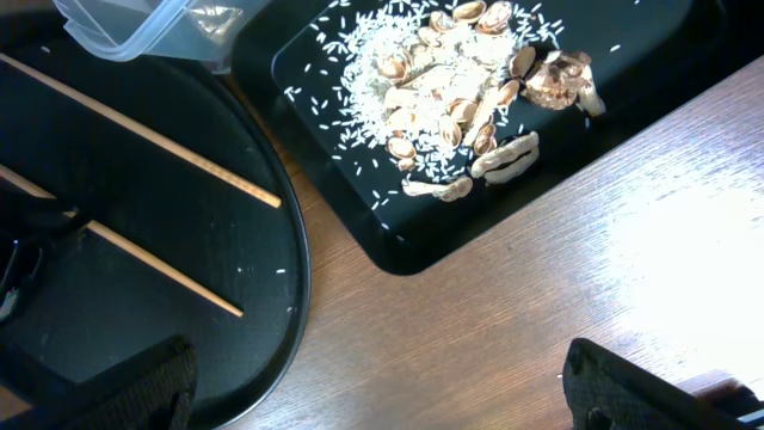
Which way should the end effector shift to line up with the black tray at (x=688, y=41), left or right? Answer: The lateral correction needed for the black tray at (x=688, y=41) is to the right.
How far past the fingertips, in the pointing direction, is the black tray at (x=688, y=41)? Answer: The approach-axis offset between the TCP and the black tray at (x=688, y=41) is 18.8 cm.
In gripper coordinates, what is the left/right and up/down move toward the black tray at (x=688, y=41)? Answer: In the gripper's own frame, pointing the fingers straight at the black tray at (x=688, y=41) calls for a shift of 18.8 cm to the right and 7.0 cm up.
